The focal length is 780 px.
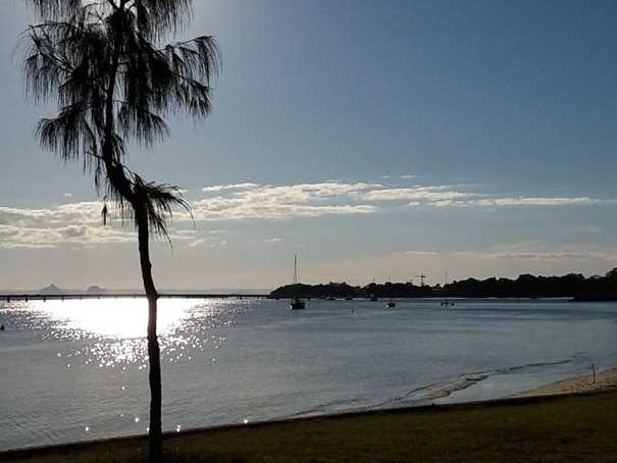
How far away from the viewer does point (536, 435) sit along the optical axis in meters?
16.3

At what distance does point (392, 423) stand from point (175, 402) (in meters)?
20.5

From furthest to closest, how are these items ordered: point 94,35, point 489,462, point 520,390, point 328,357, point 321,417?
point 328,357, point 520,390, point 321,417, point 489,462, point 94,35

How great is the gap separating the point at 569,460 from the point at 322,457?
14.0 ft

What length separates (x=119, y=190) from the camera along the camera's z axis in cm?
1057

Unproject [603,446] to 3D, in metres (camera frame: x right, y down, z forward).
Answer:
(5.51, 4.02, 15.02)

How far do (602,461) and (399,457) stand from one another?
3407mm

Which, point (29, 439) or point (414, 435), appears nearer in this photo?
point (414, 435)

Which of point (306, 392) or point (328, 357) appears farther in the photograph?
point (328, 357)

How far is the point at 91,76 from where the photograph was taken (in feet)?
34.5

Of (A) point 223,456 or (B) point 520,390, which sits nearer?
(A) point 223,456

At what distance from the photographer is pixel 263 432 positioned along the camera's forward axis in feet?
61.0

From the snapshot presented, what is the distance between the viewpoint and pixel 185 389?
42968 mm

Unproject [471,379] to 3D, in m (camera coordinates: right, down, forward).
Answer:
(9.31, 8.49, 45.41)

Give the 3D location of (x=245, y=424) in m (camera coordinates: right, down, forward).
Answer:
(-1.66, 5.06, 20.50)

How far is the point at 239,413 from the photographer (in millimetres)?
33111

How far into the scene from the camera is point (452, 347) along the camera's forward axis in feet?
247

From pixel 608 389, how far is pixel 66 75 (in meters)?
25.9

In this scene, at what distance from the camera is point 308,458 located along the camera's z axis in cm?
1418

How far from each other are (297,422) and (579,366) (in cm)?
3700

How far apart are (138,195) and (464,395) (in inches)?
1160

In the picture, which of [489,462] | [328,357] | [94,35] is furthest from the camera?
[328,357]

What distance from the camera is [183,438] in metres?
18.4
